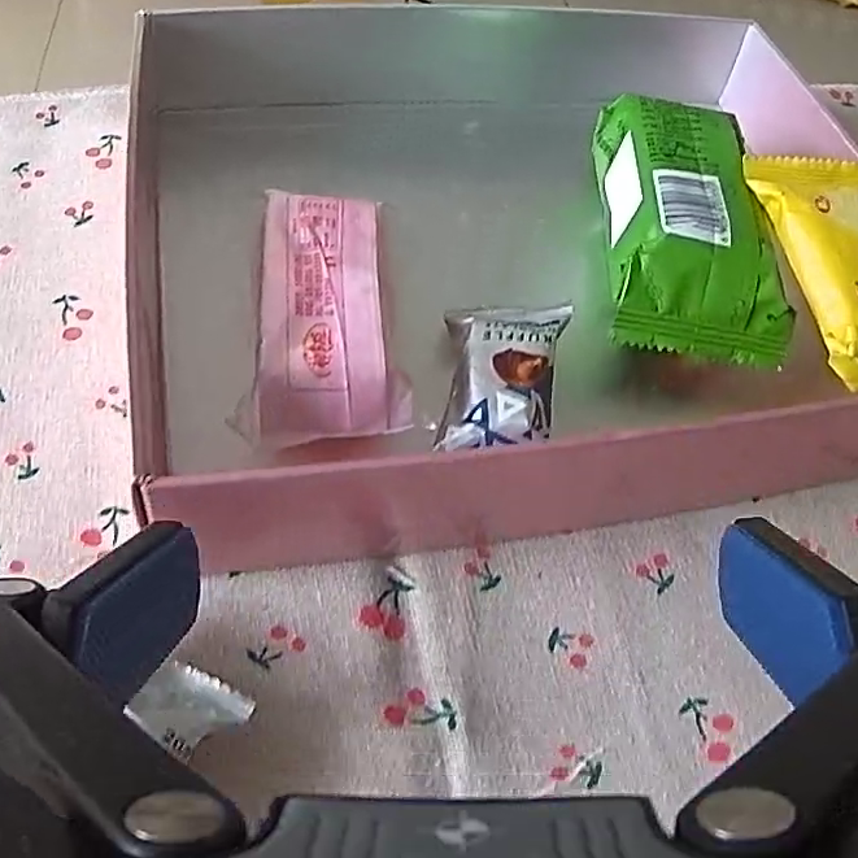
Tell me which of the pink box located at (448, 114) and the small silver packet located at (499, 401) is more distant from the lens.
The pink box is deeper.
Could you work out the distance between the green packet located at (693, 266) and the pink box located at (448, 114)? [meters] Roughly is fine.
Around 0.13 meters.
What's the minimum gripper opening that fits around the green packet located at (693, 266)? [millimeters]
Close to 47 millimeters.
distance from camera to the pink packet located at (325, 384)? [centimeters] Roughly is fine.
It's 24 centimeters away.
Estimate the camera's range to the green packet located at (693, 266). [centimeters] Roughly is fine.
That's 27 centimeters.
